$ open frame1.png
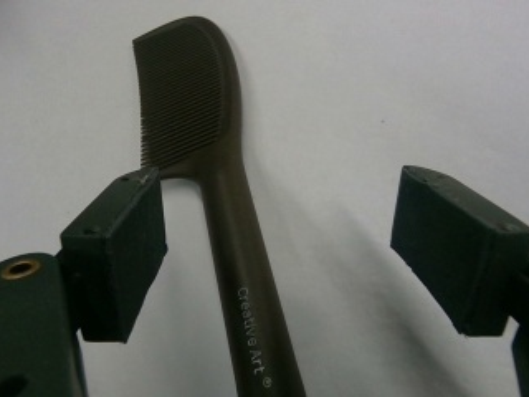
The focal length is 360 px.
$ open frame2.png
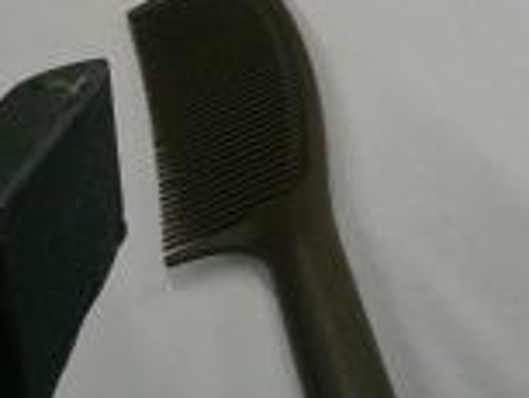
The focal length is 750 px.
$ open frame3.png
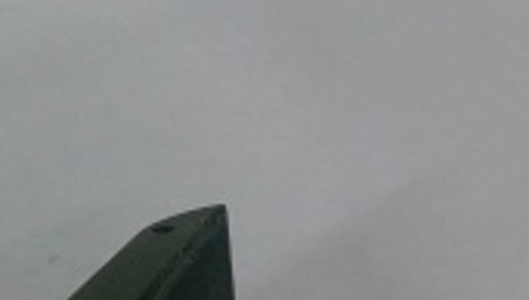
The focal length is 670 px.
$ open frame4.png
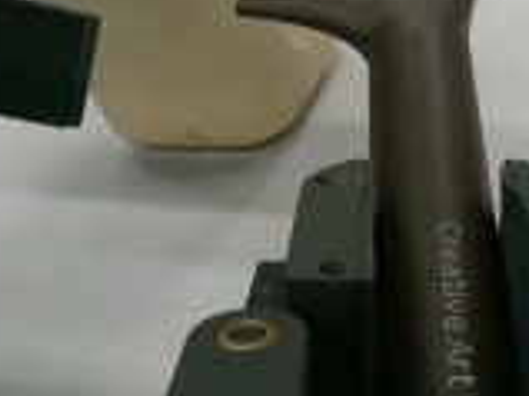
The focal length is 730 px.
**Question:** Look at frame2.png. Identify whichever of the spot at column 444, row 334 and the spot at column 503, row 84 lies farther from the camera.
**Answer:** the spot at column 503, row 84

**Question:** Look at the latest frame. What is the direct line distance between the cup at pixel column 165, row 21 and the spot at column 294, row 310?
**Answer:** approx. 18.2 cm

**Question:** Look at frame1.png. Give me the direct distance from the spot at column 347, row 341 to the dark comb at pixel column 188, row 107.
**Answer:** approx. 11.7 cm

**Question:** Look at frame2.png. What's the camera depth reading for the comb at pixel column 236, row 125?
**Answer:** approx. 21.0 cm

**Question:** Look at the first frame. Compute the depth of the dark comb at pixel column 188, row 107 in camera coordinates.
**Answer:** approx. 16.4 cm

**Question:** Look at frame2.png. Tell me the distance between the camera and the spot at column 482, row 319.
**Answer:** approx. 17.0 cm

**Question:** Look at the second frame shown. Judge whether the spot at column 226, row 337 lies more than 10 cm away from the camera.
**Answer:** yes

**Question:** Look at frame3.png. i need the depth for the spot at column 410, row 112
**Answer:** approx. 18.9 cm

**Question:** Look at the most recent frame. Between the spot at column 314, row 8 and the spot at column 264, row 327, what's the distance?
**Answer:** approx. 7.8 cm

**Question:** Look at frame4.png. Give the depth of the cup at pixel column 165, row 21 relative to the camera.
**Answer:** approx. 24.2 cm

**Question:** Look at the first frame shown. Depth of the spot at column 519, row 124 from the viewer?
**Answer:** approx. 13.6 cm

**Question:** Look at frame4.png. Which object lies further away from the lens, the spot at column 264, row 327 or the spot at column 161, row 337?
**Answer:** the spot at column 161, row 337

